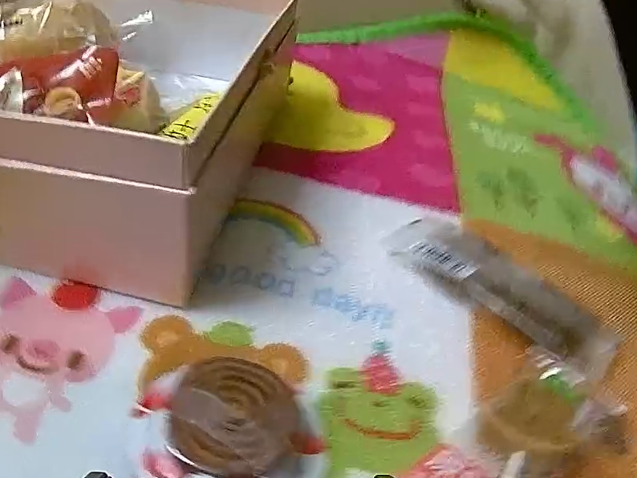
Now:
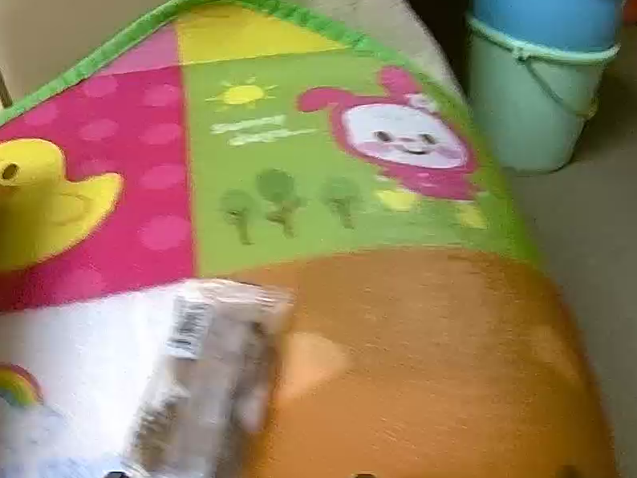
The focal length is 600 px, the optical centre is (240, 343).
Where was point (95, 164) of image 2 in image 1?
[367, 106]
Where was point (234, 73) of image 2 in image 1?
[482, 94]
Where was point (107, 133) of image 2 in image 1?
[375, 89]
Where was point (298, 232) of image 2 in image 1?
[539, 218]
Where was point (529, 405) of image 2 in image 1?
out of view
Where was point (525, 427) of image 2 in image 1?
out of view
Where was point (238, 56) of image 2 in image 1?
[488, 84]
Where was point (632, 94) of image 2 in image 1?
out of view
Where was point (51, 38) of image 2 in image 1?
out of view
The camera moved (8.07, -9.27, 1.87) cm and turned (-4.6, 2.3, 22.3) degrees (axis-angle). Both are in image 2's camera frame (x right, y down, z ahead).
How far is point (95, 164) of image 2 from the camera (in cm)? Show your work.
In image 1: (367, 106)
Lens distortion: too large to triangulate
Estimated depth ≈ 32.3 cm
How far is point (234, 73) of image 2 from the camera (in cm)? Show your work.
In image 1: (482, 94)
Lens distortion: too large to triangulate
Estimated depth ≈ 36.5 cm
